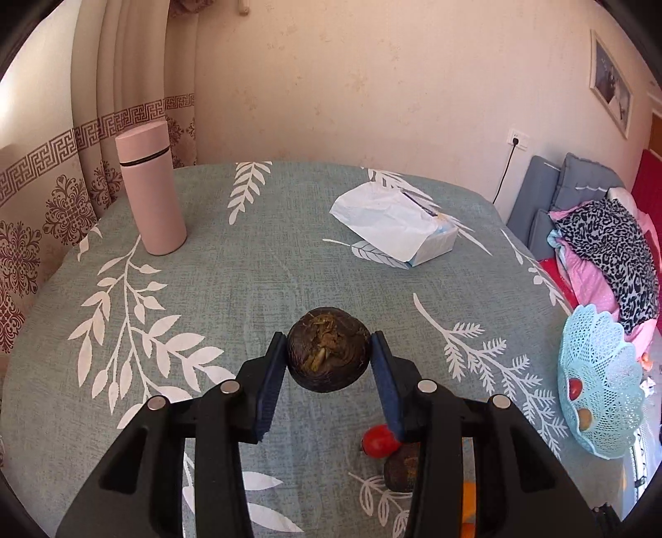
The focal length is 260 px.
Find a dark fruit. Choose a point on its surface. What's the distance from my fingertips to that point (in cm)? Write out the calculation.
Where the fingertips would meet: pixel (327, 339), depth ≈ 13.1 cm
Dark fruit: pixel (329, 355), depth ≈ 10.6 cm
Forward = object depth - fingertip depth = 10.6 - 13.1 = -2.5 cm
Right of the fingertips ≈ 0.1 cm
Down from the fingertips ≈ 0.1 cm
Straight-line distance = √(forward² + right² + down²) = √((-2.5)² + 0.1² + 0.1²) = 2.5 cm
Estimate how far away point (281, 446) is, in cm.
15.2
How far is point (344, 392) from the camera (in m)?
0.191
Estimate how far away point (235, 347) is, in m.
0.206
